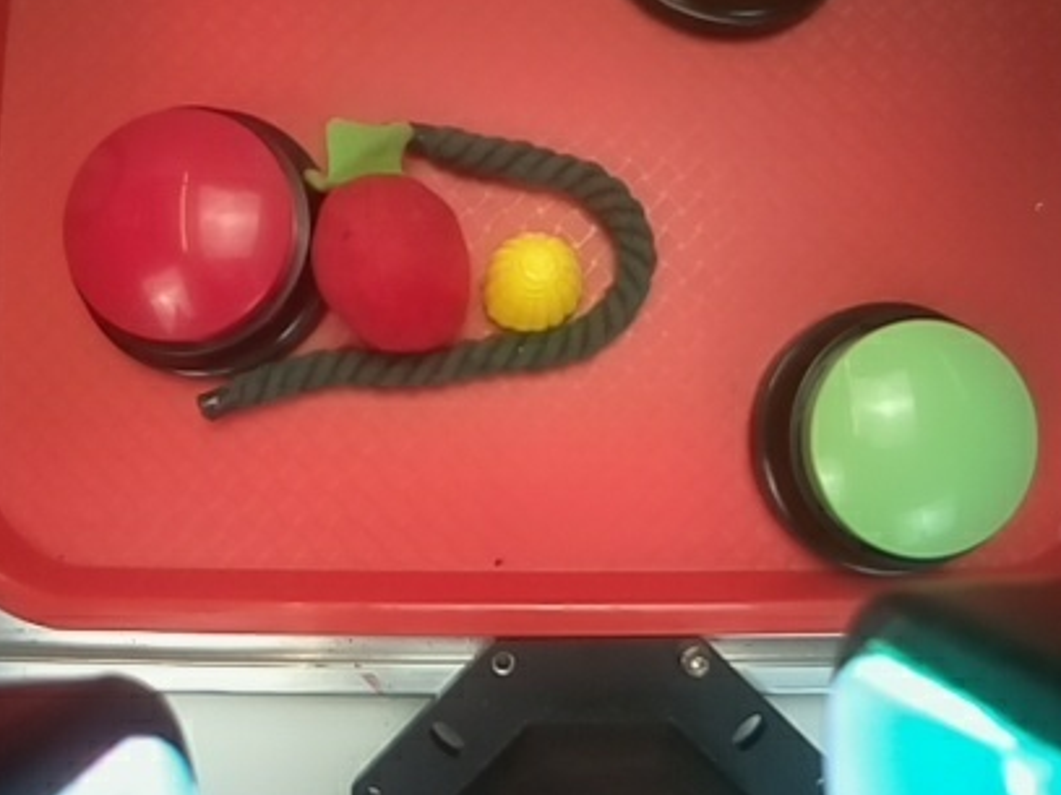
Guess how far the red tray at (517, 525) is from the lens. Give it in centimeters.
around 28.1 centimeters
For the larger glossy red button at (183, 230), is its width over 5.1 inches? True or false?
false
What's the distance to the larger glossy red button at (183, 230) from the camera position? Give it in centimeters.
around 24.5 centimeters
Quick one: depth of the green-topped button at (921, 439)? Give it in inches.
around 9.8 inches
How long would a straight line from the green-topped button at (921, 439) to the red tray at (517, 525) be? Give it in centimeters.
around 12.6 centimeters
